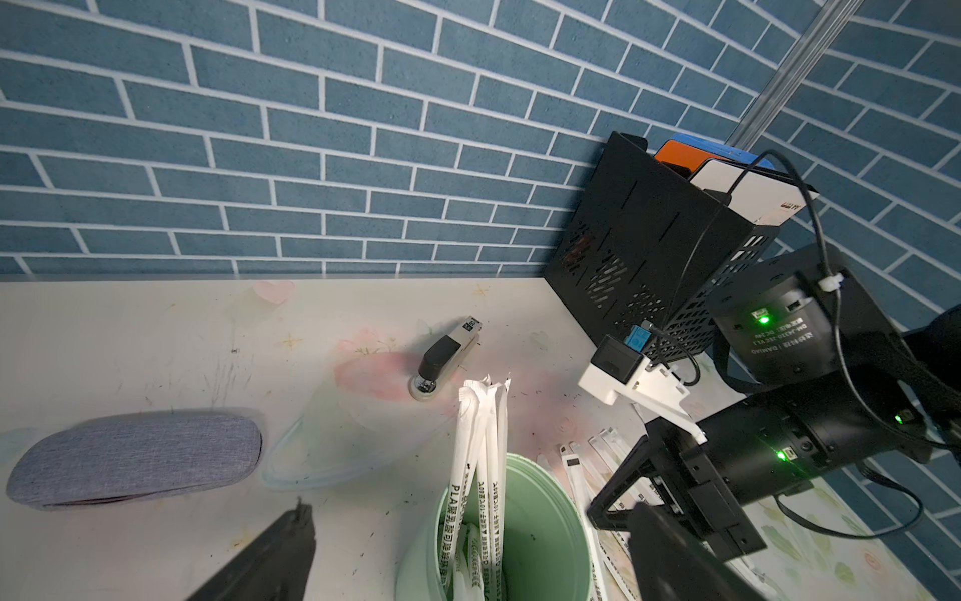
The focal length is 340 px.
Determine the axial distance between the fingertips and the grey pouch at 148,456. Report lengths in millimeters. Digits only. 141
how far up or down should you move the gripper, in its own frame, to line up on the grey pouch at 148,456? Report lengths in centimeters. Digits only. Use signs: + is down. 13.1
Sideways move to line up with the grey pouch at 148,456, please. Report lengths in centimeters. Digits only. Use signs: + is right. -26.8
